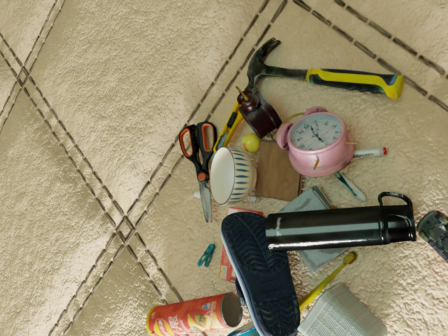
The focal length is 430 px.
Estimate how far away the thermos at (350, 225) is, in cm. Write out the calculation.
Edge pixels: (265, 233), (413, 215)
Physical size across the line of sight: about 25.3 cm
Size in pixels = sqrt((413 - 265)^2 + (233 - 215)^2) = 149 px
Distance = focal length * physical size / size in pixels = 430 * 25.3 / 149 = 73.0 cm
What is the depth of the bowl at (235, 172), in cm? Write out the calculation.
Edge pixels: (228, 147), (228, 205)
Physical size across the line of sight: about 11.7 cm
Size in pixels = 205 - 147 = 58 px
Distance = focal length * physical size / size in pixels = 430 * 11.7 / 58 = 86.7 cm
